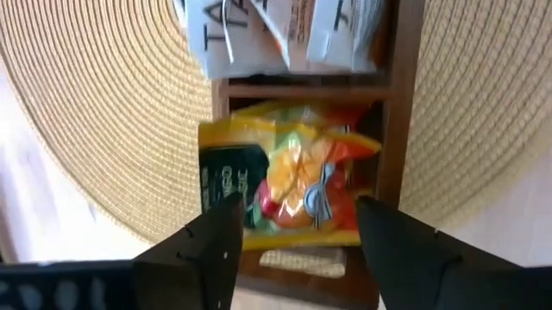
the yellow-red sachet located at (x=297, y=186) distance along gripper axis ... 13 millimetres
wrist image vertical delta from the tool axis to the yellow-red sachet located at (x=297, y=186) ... up 2 millimetres
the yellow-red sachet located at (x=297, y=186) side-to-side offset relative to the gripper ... left 2 millimetres
